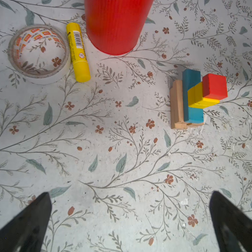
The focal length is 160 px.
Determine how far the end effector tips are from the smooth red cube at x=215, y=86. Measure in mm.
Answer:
Straight-line range from the fingertips to the smooth red cube at x=215, y=86: 198 millimetres.
